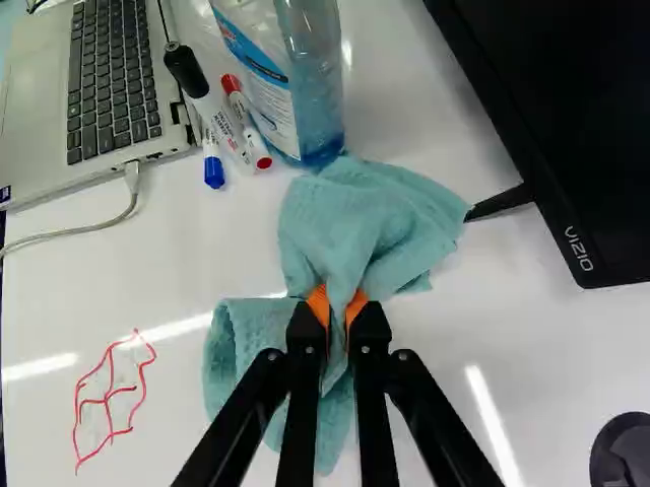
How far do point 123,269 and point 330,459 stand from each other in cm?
24.3

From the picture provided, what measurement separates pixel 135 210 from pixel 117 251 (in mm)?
43

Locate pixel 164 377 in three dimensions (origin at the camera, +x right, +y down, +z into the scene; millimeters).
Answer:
(-143, 105, 201)

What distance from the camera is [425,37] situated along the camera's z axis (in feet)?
0.96

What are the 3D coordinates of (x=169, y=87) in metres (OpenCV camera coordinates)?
(-0.180, -0.180, 0.259)

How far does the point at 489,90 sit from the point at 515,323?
0.655 ft

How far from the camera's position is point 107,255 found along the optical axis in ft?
0.75

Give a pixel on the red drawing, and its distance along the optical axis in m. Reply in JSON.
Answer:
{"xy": [110, 401], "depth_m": 0.198}

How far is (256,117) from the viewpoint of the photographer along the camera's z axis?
0.21 m

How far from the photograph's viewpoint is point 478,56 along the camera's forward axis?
0.20 m

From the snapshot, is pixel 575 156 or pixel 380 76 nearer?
pixel 575 156

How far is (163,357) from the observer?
206mm

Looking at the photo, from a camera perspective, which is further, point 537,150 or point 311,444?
point 537,150

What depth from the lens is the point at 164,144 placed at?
0.24 m

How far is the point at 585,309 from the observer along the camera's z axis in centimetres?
20.7

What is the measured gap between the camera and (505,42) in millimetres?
179

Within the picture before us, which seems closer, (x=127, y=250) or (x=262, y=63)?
(x=262, y=63)

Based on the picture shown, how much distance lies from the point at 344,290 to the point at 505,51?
0.722 ft
